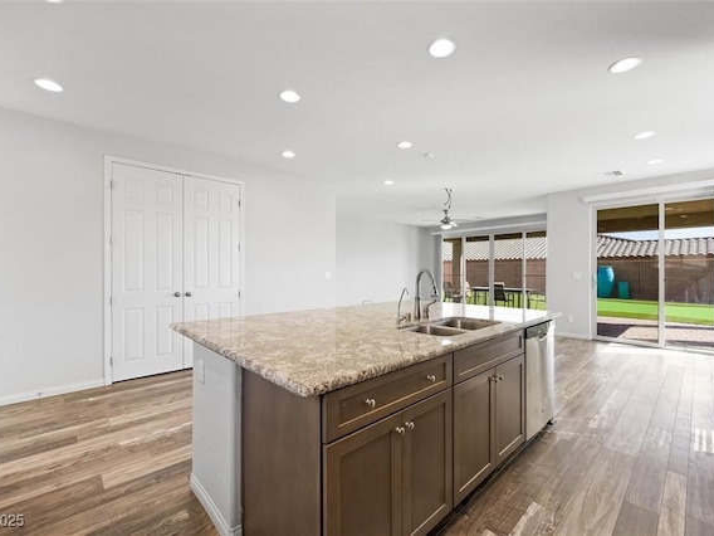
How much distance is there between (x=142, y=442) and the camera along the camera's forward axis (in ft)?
7.61

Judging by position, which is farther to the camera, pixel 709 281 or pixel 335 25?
pixel 709 281

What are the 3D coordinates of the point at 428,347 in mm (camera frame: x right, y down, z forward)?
(308, 346, 1455)

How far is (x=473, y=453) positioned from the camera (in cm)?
171

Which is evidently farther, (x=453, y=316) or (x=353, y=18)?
(x=453, y=316)

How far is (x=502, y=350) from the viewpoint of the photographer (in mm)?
1965

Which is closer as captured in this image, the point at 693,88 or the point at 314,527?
the point at 314,527

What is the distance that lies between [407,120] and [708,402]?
12.3ft

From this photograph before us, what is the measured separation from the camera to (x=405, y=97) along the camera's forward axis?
2716mm

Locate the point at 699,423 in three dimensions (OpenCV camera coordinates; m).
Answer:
(2.70, 1.22, 2.65)

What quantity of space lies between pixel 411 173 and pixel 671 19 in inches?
124

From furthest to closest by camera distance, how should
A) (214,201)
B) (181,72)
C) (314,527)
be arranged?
1. (214,201)
2. (181,72)
3. (314,527)

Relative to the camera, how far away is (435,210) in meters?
7.91

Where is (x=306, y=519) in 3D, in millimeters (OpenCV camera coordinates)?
(-170, 836, 1119)

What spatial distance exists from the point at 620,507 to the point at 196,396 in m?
2.26

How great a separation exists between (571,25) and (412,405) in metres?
2.23

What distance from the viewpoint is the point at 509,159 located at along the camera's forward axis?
420 cm

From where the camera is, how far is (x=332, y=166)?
4.58 m

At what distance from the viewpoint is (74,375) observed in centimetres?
326

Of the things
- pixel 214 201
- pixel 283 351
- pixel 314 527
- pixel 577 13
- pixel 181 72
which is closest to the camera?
pixel 314 527

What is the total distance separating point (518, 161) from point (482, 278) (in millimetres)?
5614

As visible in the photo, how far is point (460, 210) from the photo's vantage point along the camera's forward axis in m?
7.85

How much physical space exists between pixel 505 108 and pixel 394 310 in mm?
1969
